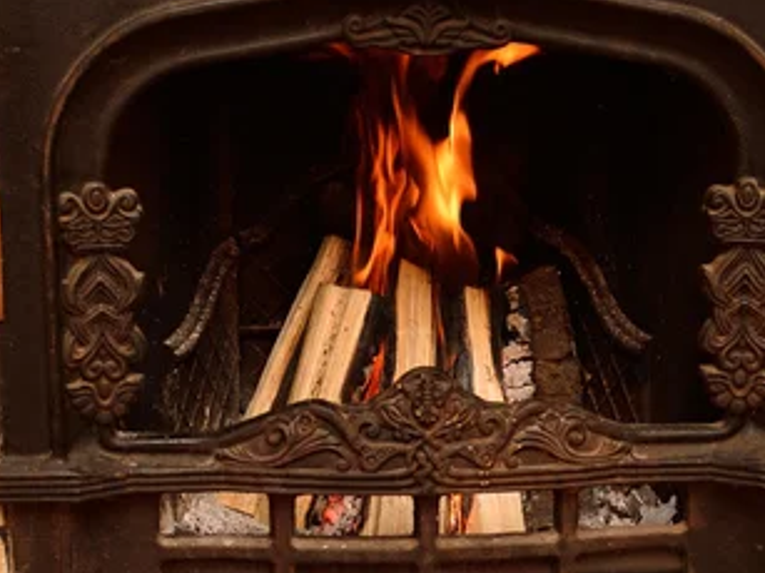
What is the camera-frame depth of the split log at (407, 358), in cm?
193.3
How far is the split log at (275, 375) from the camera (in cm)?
195.7
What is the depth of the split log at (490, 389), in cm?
193.9
